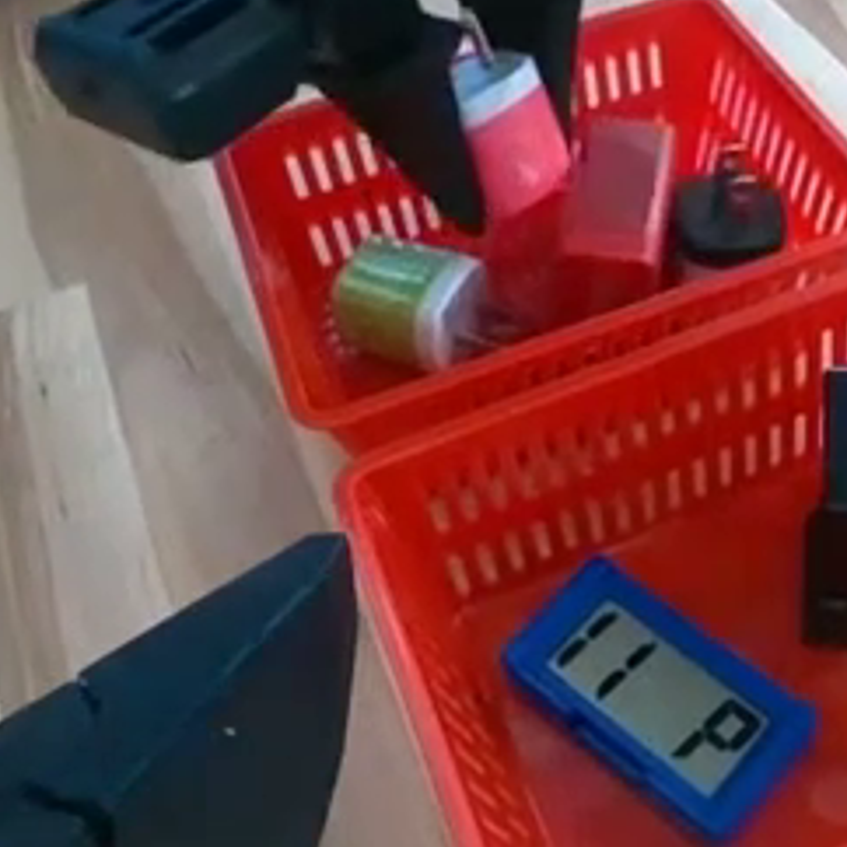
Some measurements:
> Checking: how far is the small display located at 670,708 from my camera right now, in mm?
approximately 243mm
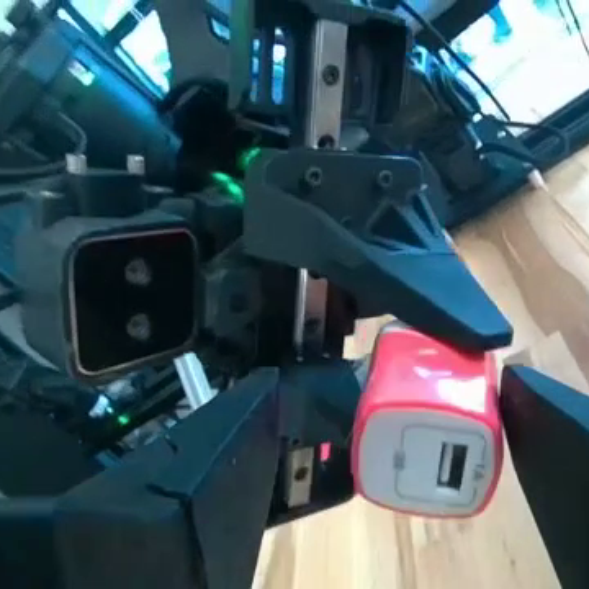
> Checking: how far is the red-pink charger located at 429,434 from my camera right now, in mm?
approximately 106mm
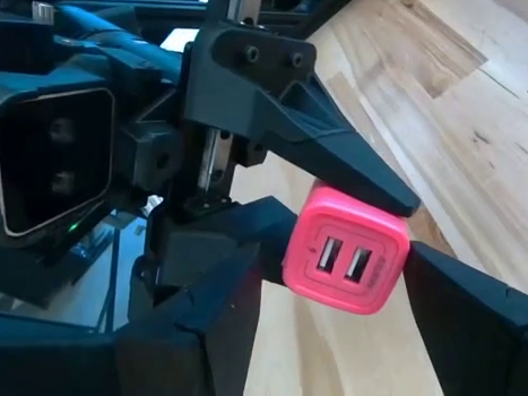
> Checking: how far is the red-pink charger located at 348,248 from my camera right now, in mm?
approximately 105mm
